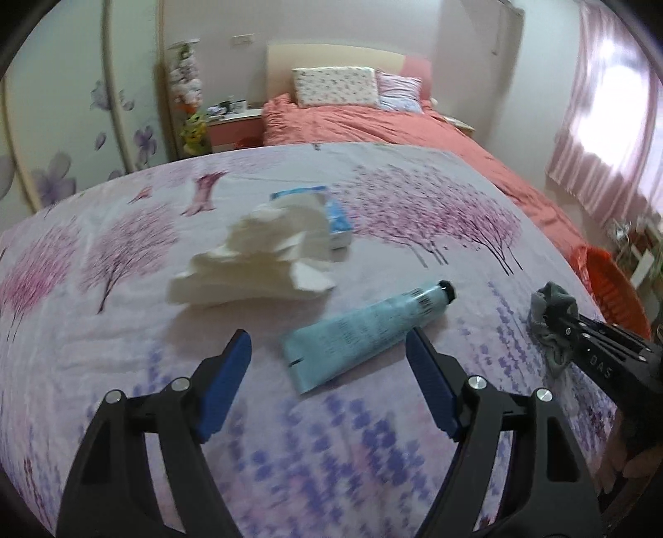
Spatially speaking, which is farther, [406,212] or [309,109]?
[309,109]

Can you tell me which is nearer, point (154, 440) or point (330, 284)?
point (154, 440)

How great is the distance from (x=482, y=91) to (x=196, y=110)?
2.878 meters

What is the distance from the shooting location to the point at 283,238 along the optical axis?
0.149m

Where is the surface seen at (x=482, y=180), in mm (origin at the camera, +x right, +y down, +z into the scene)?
(249, -151, 353)

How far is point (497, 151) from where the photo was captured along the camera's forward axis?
2355 mm

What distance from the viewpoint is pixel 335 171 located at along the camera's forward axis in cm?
31.0

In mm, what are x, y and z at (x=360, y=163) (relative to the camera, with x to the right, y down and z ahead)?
(40, -150, 333)

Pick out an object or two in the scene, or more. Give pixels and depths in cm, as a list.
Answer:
- light-blue tube (365, 331): 14.3 cm
- blue-and-white box (336, 215): 20.9 cm
- nightstand (232, 124): 151.7 cm

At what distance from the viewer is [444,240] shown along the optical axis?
0.231 meters

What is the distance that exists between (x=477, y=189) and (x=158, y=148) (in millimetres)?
2037

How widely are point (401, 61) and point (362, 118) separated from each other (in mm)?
924

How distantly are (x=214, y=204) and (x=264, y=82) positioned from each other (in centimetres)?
202.0

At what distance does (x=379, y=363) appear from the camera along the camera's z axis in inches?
5.71

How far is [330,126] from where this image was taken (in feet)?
4.176

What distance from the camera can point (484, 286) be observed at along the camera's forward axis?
0.635ft

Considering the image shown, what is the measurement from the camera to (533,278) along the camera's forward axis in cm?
20.5
